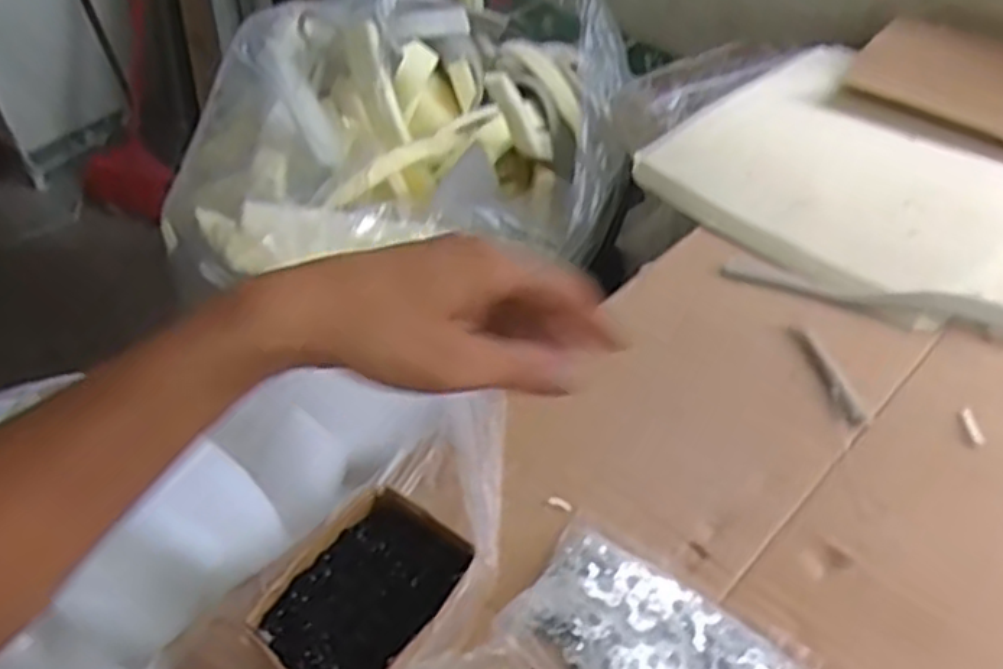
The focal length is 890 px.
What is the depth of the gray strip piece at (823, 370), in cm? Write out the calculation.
Edge pixels: (793, 325), (862, 426)
Actual size ≈ 11.5 cm
Size in the image = sqrt((862 - 793)^2 + (426 - 325)^2) = 122 px
Distance from the camera = focal length * actual size / size in the image = 890 * 11.5 / 122 = 83.9 cm
